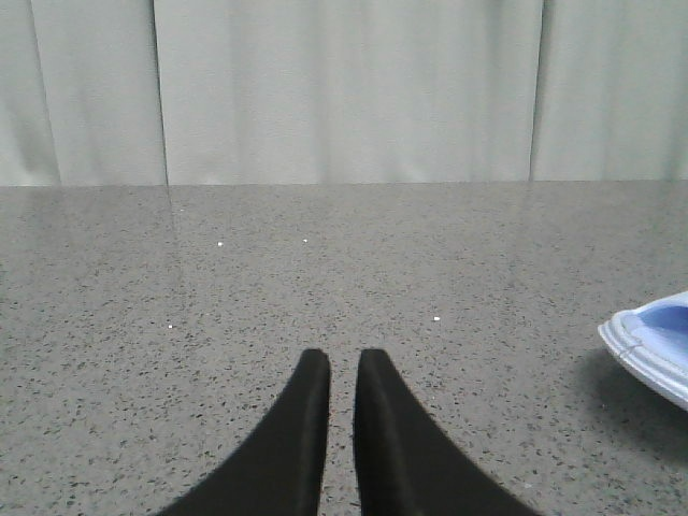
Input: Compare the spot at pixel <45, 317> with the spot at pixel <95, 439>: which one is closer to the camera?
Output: the spot at pixel <95, 439>
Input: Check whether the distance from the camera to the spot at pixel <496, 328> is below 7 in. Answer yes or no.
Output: no
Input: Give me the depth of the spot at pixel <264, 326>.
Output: ~12.8 in
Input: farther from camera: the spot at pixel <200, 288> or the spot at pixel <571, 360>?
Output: the spot at pixel <200, 288>
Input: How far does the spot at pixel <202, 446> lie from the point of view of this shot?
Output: ~9.1 in
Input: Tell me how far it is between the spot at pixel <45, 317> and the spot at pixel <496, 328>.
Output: ~11.0 in
